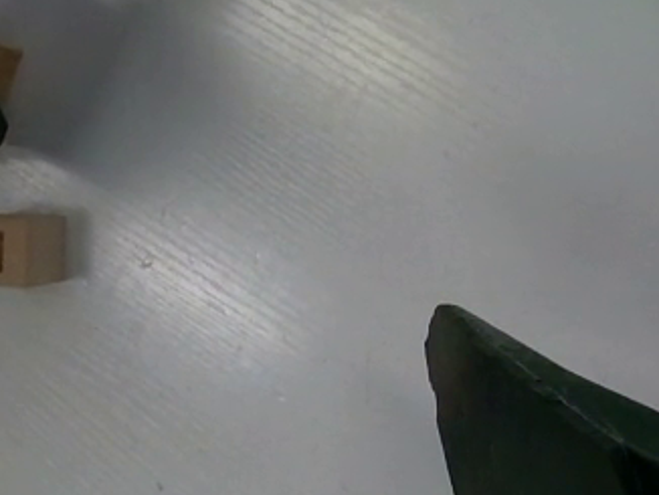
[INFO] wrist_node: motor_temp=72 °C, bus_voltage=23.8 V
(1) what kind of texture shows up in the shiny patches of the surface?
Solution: fine parallel diagonal streaks
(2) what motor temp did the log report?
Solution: 72 °C
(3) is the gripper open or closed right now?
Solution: Can't tell for sure, since only one dark finger is clearly in view.
(4) How far does the spot at column 627, row 142 sit from the spot at column 482, row 461, in cm? Number only.
Solution: 20.2
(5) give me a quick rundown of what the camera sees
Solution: A mostly bare, pale gray surface with some glare and a shadow toward the upper left. A brown block is cut off by the left edge, with bits of another brown object and something black above it. A dark gripper finger comes in from the lower right.
(6) If you stretched a string from the spot at column 217, row 475 straight to the spot at column 17, row 247, how long would it be, in cm? Number only.
Solution: 12.9
(7) The spot at column 102, row 168 is how far from the spot at column 494, row 180, in cm? Number only.
Solution: 16.6
(8) Find the real distance, not the image one, between the spot at column 595, row 37 and the spot at column 91, row 489. Use cm. Number only.
Solution: 28.1
